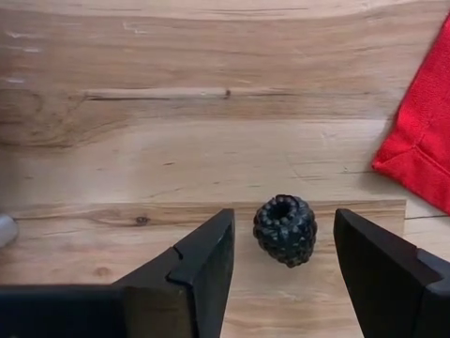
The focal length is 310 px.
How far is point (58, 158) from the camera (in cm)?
11.8
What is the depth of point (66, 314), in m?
0.035
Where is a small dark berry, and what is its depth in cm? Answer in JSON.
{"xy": [284, 228], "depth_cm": 10.5}
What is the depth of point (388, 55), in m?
0.111
